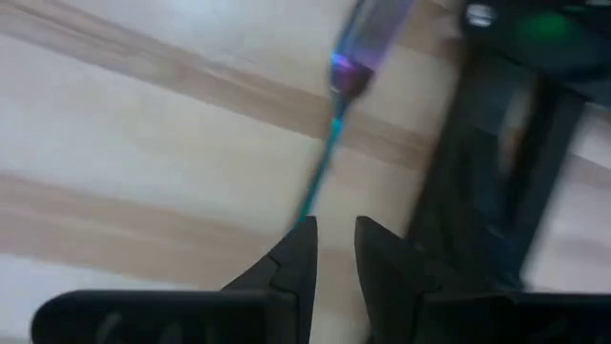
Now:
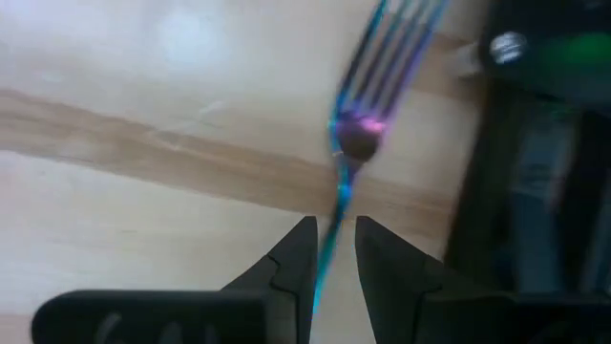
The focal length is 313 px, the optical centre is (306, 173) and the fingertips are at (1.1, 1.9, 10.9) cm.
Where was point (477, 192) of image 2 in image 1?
[450, 133]
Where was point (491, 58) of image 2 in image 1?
[463, 23]
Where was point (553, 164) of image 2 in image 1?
[507, 110]
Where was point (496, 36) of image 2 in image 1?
[471, 4]
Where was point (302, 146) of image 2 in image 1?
[309, 80]
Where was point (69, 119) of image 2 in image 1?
[139, 43]
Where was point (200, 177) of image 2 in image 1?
[235, 100]
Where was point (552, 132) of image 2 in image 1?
[509, 89]
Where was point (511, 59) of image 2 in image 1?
[481, 25]
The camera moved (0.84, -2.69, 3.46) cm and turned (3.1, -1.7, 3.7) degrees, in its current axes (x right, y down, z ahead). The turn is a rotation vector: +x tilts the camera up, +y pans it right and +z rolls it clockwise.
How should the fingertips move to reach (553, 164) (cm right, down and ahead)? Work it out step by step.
Same point in image 1: (507, 110)
Lens distortion: small
With the camera's turn undone = (507, 110) rotated by (-3.1, 1.7, -3.7) degrees = (514, 113)
Disparity in y = 113 - 164 = -51 px
Pixels from centre = 113 - 173 = -60 px
Depth = (focal length · move down - pixels from centre · move ahead) / disparity = (313 · (-2.69) - (-60) · 3.46) / (-51) = (-841.97 - (-207.6)) / (-51) = -634.37 / (-51) = 12.4 cm
Right of the camera = (x - centre x) · depth / focal length = (553 - 306) · 12.4 / 313 = 9.8 cm
Down from the camera = (y - centre y) · depth / focal length = (164 - 173) · 12.4 / 313 = -0.4 cm
Offset = (right, down, depth) - fingertips = (9.8, -0.4, 12.4) - (1.1, 1.9, 10.9) = (8.7, -2.3, 1.5) cm
Is that point where the fingertips would close? no
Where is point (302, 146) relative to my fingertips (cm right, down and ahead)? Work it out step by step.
Same point in image 1: (309, 80)
Lens distortion: small
With the camera's turn undone = (309, 80) rotated by (-3.1, 1.7, -3.7) degrees = (313, 98)
Disparity in y = 98 - 146 = -48 px
Pixels from centre = 98 - 173 = -75 px
Depth = (focal length · move down - pixels from centre · move ahead) / disparity = (313 · (-2.69) - (-75) · 3.46) / (-48) = (-841.97 - (-259.5)) / (-48) = -582.47 / (-48) = 12.1 cm
Right of the camera = (x - centre x) · depth / focal length = (302 - 306) · 12.1 / 313 = -0.2 cm
Down from the camera = (y - centre y) · depth / focal length = (146 - 173) · 12.1 / 313 = -1.0 cm
Offset = (right, down, depth) - fingertips = (-0.2, -1.0, 12.1) - (1.1, 1.9, 10.9) = (-1.3, -2.9, 1.2) cm
Is that point where the fingertips would close? no
